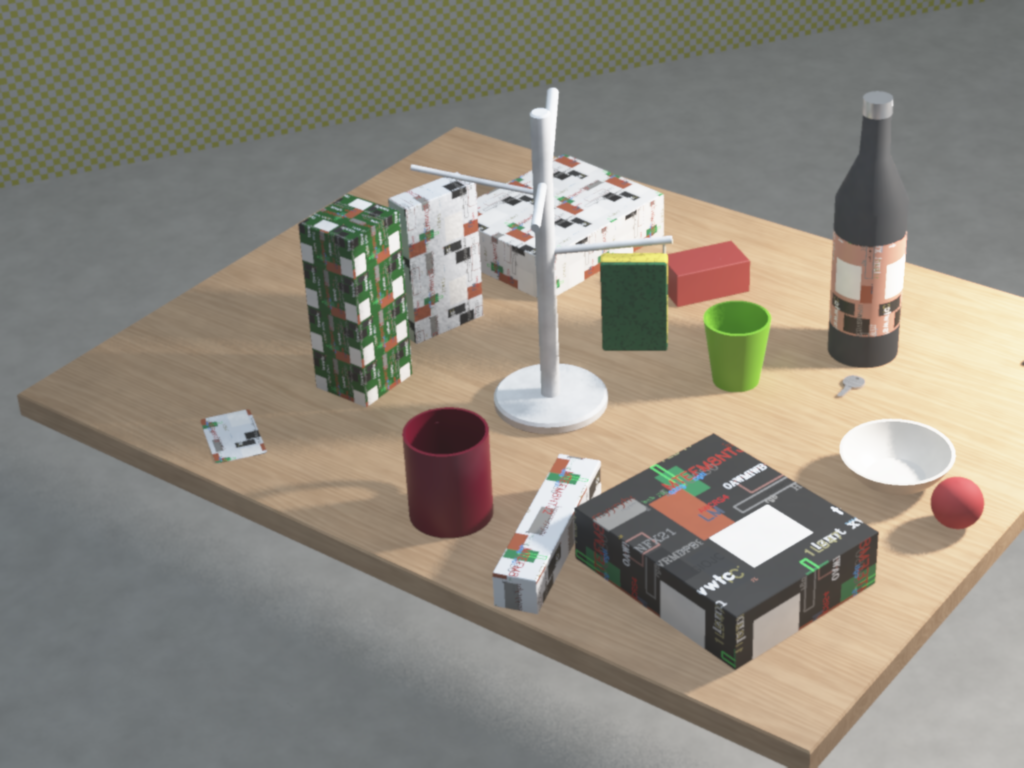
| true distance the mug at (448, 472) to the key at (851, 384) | 0.49 m. |
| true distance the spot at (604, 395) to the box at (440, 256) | 0.25 m. |
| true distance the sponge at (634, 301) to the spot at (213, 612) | 1.35 m. |
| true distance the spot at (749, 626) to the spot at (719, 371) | 0.44 m. |
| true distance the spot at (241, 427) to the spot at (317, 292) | 0.16 m. |
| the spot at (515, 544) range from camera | 1.91 m. |
